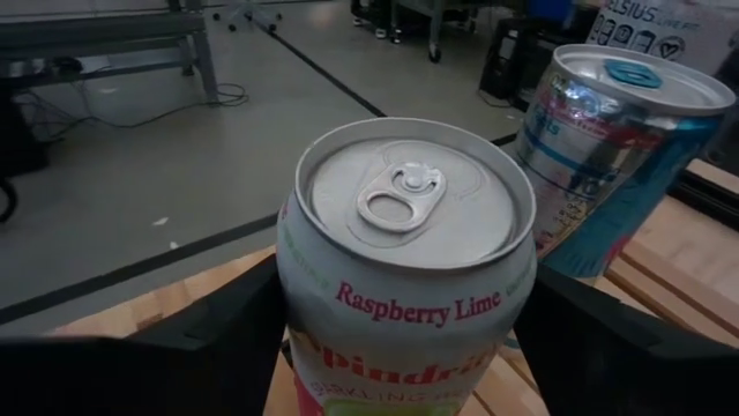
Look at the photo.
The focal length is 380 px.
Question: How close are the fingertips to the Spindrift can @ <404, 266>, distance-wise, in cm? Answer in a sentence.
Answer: The Spindrift can @ <404, 266> is located 4 cm from the end effector's fingertips.

